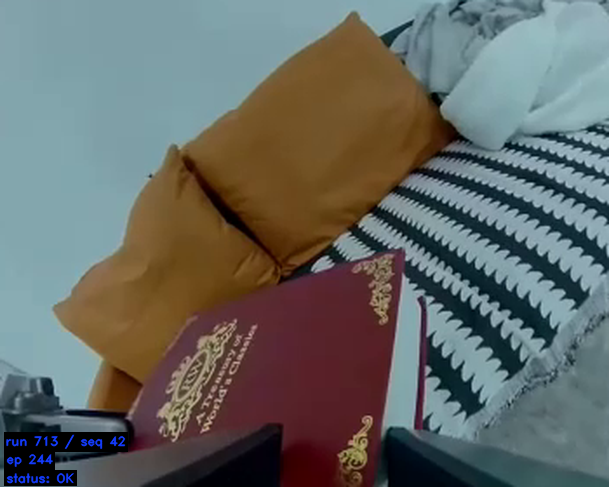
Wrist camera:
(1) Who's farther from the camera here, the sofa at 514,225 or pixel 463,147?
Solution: pixel 463,147
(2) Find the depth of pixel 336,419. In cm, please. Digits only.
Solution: 8.6
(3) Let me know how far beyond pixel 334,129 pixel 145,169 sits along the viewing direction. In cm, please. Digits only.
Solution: 10.9
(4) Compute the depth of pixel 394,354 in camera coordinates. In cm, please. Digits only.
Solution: 9.6
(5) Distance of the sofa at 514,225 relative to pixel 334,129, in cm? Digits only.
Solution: 36.7
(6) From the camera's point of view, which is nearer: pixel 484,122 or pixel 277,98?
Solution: pixel 484,122
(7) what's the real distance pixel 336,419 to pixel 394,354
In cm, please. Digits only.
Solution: 3.6
